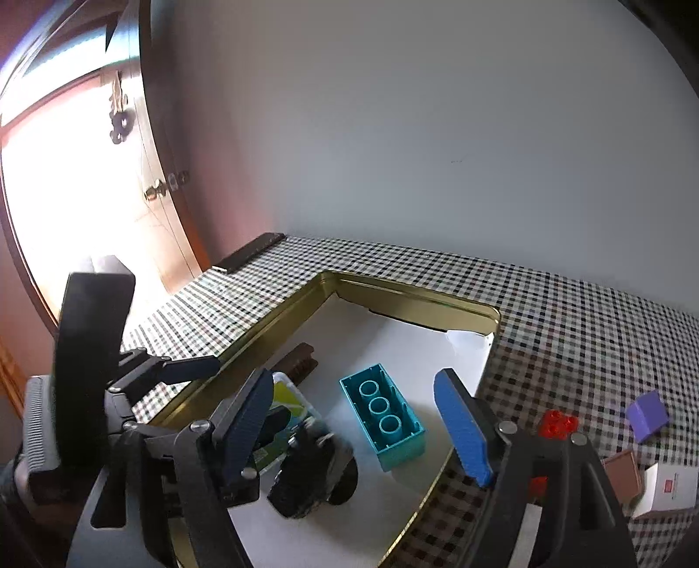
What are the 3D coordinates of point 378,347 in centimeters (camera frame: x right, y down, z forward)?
(2.6, 4.5, 25.0)

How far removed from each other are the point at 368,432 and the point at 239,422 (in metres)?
0.090

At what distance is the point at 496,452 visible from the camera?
0.200 feet

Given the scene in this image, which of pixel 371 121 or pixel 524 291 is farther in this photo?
pixel 371 121

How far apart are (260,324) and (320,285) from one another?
0.088 metres

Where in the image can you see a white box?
(669, 485)

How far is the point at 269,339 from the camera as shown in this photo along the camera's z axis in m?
0.254

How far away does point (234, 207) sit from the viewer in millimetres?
669

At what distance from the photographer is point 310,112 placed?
0.382 meters

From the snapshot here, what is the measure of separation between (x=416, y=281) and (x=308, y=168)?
304mm

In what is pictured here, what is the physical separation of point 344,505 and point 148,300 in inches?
66.83

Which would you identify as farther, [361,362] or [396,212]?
[396,212]

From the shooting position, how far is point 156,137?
20.09 inches

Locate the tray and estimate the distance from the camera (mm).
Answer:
[406, 297], 254 mm

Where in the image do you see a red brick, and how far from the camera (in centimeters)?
(557, 424), 12.8 centimeters

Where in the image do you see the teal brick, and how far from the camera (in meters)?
(385, 420), 0.145 meters

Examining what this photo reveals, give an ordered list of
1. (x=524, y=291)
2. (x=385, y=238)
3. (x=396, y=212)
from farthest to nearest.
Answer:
(x=385, y=238)
(x=396, y=212)
(x=524, y=291)

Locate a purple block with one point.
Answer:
(647, 415)

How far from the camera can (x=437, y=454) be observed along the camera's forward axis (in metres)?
0.156

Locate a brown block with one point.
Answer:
(623, 474)

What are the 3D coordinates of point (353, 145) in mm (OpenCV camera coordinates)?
(3, -251, 382)

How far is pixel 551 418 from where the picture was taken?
0.440ft

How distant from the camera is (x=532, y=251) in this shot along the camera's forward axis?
0.310 m
